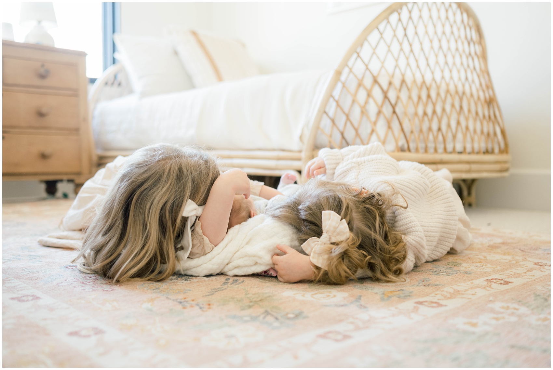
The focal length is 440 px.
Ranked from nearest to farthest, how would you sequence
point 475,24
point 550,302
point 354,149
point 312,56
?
1. point 550,302
2. point 354,149
3. point 475,24
4. point 312,56

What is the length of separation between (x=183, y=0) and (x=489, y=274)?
2773 millimetres

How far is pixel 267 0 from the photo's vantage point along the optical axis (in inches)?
110

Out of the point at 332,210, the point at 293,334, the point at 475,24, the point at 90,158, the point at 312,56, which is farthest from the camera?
the point at 312,56

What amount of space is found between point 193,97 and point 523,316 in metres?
1.52

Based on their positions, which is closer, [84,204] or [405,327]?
[405,327]

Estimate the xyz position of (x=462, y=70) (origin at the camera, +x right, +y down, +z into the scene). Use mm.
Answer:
(804, -498, 1893)

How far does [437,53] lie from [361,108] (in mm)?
538

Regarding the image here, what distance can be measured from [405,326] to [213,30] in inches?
117

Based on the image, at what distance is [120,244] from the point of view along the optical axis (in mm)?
740

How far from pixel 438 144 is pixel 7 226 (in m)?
1.41

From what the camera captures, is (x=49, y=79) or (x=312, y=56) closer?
(x=49, y=79)

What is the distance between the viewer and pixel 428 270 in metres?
0.82

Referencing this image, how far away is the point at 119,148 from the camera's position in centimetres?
221

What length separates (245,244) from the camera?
2.59ft

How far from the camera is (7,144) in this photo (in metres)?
1.89

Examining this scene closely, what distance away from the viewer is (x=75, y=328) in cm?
51

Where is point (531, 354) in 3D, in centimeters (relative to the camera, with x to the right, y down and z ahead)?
(26, 17, 44)

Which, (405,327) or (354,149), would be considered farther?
(354,149)

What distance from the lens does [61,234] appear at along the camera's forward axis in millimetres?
1060

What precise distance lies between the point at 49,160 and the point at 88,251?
1.41 metres

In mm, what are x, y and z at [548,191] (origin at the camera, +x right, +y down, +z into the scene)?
(1137, 26, 1823)

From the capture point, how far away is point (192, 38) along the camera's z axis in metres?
2.30
